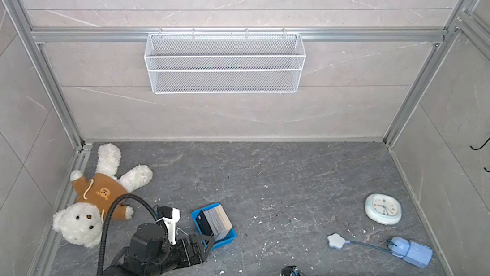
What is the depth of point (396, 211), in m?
1.01
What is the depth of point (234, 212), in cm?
103.4
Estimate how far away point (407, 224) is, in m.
1.01
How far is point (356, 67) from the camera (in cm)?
104.2
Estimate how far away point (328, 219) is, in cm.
102.1
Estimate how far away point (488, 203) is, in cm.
84.0
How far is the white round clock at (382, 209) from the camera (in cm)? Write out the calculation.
Edges: (364, 209), (401, 209)
Physical size: about 12.0 cm
Apparent size = 401 - 364 = 37 px
Focal length: about 330 px
Depth = focal length * physical size / apparent size = 330 * 12.0 / 37 = 107.0 cm
